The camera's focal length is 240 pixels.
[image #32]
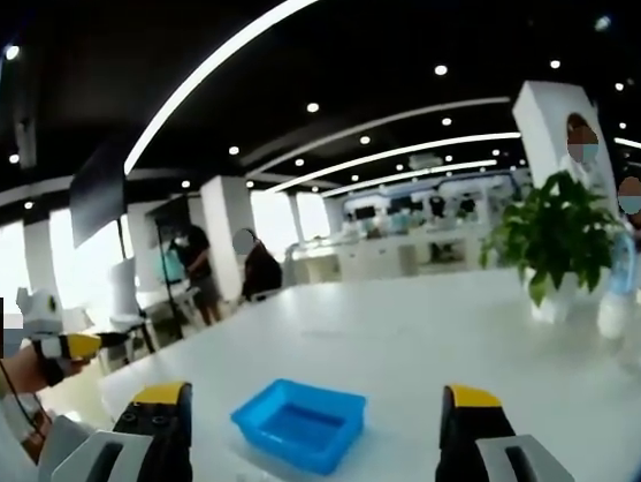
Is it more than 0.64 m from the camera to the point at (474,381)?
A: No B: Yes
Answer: A
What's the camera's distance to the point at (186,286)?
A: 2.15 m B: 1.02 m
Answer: A
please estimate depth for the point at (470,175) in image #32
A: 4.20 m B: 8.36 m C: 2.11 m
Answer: A
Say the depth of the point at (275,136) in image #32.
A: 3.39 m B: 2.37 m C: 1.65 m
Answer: A
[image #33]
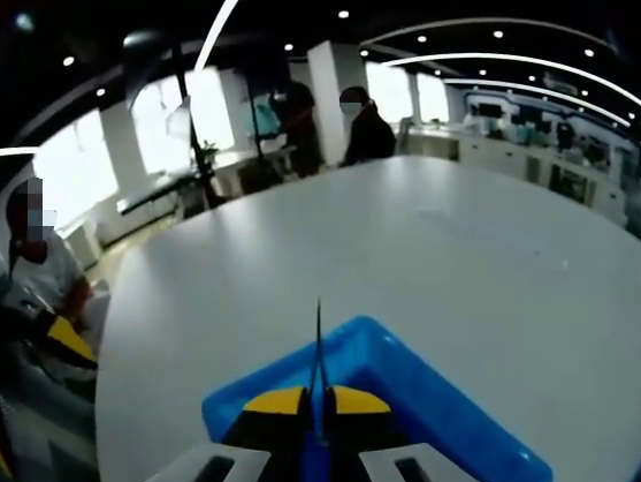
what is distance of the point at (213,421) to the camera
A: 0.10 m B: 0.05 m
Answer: A
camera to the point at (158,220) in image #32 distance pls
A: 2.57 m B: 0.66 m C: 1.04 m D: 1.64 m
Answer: D
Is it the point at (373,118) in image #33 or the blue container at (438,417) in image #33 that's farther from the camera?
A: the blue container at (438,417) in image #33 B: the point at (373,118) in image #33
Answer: B
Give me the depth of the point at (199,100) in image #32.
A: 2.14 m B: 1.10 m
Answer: A
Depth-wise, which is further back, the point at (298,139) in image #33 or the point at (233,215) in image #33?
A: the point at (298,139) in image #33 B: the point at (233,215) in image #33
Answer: A
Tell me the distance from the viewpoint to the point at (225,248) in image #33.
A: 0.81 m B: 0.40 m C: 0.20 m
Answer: B
